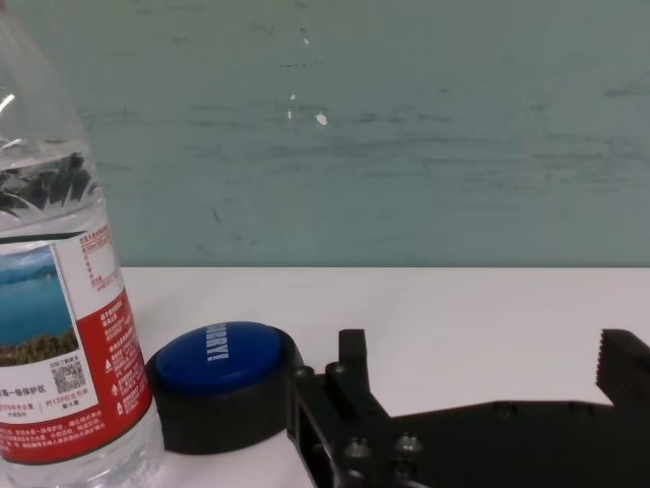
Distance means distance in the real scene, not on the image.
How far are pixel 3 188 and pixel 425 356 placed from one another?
0.240 metres

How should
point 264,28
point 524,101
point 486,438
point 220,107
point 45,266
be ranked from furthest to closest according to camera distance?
point 220,107 > point 264,28 > point 524,101 > point 45,266 > point 486,438

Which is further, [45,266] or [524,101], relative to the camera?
[524,101]

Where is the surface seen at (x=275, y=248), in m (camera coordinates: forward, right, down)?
(0.532, -0.051, -0.003)

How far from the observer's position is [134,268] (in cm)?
57.1

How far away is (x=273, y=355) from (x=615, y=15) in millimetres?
312

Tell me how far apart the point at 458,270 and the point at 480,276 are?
20 mm

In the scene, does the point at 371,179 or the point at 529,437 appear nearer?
the point at 529,437

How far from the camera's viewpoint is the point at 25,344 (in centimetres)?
22.0

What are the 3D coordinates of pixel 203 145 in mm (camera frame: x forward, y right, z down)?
(516, -109, -89)

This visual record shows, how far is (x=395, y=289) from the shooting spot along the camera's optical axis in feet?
1.511

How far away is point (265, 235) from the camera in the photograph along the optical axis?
53.0 cm

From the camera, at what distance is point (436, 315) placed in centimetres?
41.2

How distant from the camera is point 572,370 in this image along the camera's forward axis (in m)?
0.332

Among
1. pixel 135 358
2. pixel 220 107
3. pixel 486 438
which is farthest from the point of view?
pixel 220 107

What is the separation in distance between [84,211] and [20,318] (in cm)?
4.4

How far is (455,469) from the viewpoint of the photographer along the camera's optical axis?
0.098 meters

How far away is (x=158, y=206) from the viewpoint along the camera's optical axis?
54.9 cm

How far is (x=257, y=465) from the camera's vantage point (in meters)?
0.281

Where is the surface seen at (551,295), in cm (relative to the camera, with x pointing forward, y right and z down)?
(42.4, 14.9, 2.9)

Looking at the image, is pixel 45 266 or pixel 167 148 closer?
pixel 45 266

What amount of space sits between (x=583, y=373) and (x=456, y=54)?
236 millimetres

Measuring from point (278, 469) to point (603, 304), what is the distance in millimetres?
246
